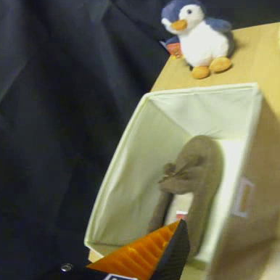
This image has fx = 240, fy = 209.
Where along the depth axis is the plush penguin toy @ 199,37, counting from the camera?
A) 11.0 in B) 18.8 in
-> B) 18.8 in
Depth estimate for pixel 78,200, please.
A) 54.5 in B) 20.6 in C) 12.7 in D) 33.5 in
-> D) 33.5 in
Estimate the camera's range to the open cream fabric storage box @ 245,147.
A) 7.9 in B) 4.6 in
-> A) 7.9 in
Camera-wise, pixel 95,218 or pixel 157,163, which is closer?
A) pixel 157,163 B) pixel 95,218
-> B) pixel 95,218
